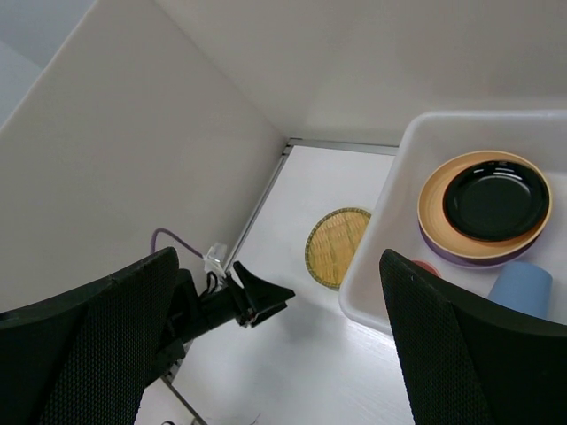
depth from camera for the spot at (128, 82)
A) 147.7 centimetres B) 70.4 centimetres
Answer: B) 70.4 centimetres
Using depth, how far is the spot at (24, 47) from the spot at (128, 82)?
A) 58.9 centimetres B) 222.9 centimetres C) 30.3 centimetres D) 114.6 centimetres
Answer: D) 114.6 centimetres
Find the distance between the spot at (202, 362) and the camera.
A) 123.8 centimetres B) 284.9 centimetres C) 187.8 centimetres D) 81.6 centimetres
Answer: D) 81.6 centimetres
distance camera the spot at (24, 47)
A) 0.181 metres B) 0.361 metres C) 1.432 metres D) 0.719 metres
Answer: C) 1.432 metres
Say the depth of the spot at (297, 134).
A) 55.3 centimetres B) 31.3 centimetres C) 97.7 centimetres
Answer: C) 97.7 centimetres
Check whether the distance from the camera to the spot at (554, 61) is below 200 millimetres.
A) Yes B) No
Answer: B) No
